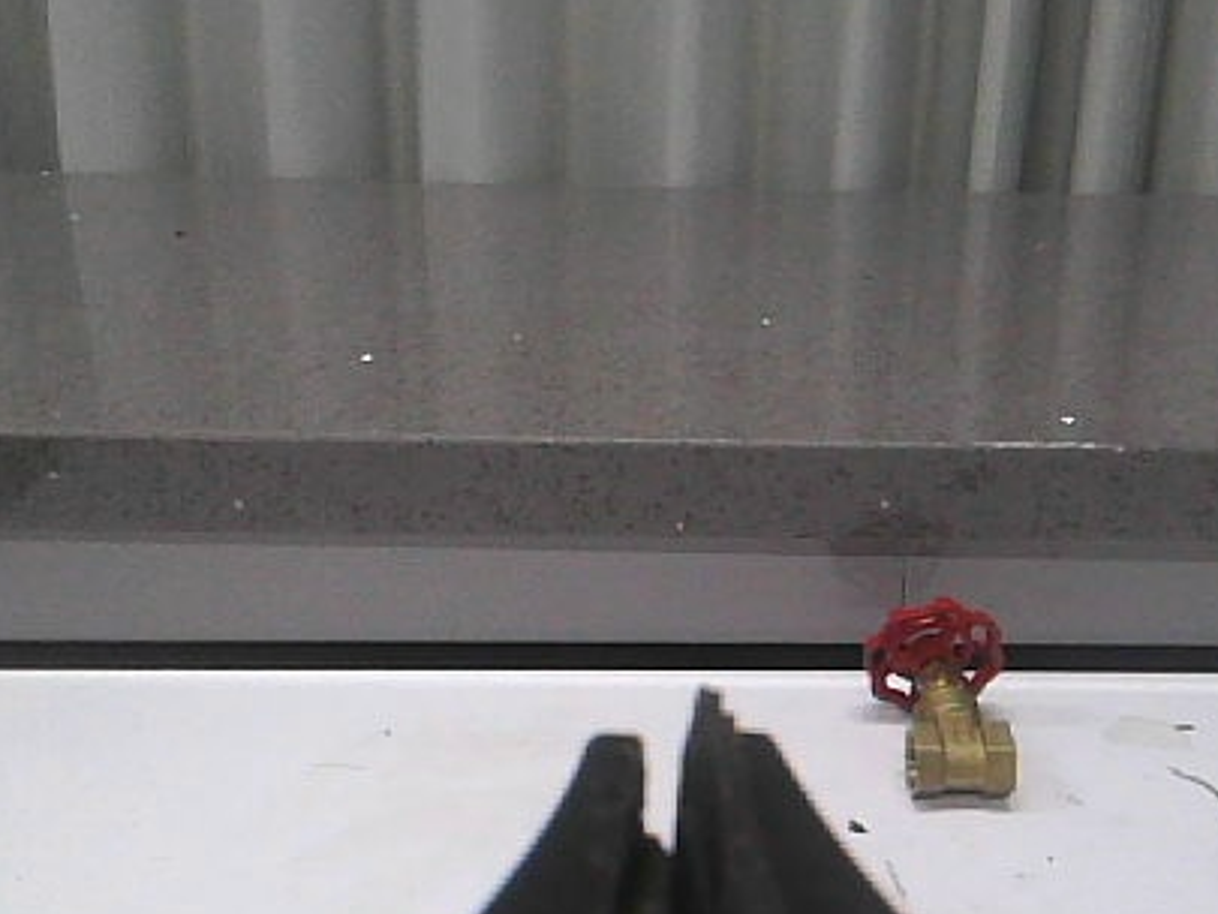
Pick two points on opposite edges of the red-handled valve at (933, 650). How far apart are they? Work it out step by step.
True span ≈ 5.0 cm
Endpoints: (869, 665), (1003, 635)
Span in the image = √((1003 − 869)² + (665 − 635)²) = 137 px
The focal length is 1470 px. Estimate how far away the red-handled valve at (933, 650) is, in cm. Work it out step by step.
Distance from the camera = focal length × true span ÷ span in the image = 1470 × 5.0 ÷ 137 = 53.6 cm
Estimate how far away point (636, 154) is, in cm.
114.0
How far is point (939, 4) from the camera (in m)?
1.126
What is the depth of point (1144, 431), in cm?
57.0
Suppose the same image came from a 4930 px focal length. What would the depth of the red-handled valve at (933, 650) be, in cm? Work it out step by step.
Distance from the camera = focal length × true span ÷ span in the image = 4930 × 5.0 ÷ 137 = 179.9 cm
